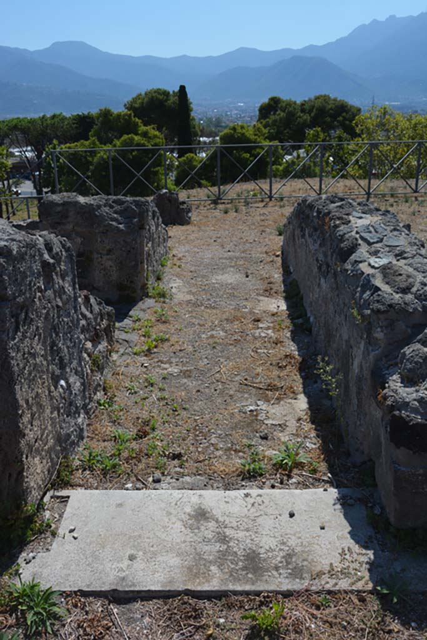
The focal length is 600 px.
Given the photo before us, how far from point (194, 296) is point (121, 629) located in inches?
218

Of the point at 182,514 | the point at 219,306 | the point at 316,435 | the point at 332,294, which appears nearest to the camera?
the point at 182,514

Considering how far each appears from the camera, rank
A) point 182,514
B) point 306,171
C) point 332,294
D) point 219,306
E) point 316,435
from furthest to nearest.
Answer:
point 306,171
point 219,306
point 332,294
point 316,435
point 182,514

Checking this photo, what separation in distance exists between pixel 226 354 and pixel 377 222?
1.95 m

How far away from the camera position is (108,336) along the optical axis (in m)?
5.85

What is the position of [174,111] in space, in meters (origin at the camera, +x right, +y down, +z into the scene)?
(-2.49, -13.16, 37.66)

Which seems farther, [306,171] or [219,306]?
[306,171]

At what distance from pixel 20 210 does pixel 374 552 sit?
84.0ft

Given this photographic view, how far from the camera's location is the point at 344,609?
279 centimetres

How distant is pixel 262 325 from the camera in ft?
22.4

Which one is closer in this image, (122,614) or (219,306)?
(122,614)

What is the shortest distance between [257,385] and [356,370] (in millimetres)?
1421

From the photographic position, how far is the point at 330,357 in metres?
5.15

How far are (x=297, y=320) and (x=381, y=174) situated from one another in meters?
16.1

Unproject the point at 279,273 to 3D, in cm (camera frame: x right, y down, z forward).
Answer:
(99, -70, 895)

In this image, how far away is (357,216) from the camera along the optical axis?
6.02 m

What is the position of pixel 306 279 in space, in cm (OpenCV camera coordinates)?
(110, -48, 707)

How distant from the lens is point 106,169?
24.1m

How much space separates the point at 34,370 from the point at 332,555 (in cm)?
191

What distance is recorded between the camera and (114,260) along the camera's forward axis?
24.5ft

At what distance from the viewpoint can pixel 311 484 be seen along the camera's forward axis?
382 cm

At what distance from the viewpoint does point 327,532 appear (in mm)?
3252

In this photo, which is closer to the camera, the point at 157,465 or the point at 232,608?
the point at 232,608
